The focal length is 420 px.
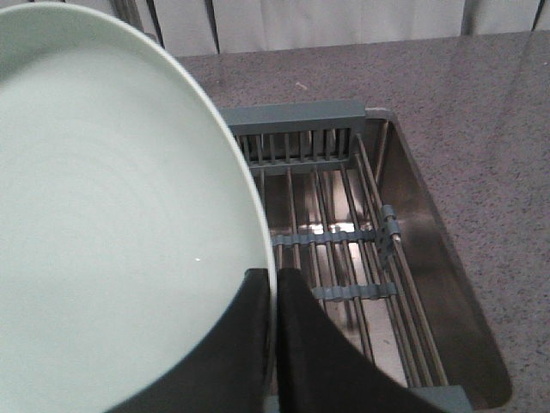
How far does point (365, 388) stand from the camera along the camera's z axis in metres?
0.065

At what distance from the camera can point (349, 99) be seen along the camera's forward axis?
0.546 m

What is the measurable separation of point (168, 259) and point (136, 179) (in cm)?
3.1

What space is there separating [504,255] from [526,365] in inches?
3.72

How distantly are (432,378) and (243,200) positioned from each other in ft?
0.941

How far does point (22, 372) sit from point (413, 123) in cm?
45.0

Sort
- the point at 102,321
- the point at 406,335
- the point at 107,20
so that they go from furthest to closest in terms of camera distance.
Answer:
the point at 406,335 > the point at 102,321 > the point at 107,20

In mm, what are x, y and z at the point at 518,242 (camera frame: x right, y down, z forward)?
(209, 42, 369)

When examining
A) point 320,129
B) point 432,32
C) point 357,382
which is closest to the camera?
point 357,382

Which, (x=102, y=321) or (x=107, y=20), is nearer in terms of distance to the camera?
(x=107, y=20)

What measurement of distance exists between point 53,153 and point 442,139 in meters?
0.414

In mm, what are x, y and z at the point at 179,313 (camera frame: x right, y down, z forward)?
(-34, 42, 150)

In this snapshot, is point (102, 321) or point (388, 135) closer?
point (102, 321)

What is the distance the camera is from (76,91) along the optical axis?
160 millimetres

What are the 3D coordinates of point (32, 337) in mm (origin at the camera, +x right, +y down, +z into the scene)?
(-94, 56, 166)

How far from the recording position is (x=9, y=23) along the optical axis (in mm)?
149

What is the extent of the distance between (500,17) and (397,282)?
0.470 meters

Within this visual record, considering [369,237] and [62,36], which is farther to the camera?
[369,237]

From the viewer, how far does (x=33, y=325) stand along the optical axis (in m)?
0.166

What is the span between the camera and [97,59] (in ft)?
0.503

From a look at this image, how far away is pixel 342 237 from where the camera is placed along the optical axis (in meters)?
0.466

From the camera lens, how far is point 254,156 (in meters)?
0.564

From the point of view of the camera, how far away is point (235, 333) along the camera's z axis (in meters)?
0.082
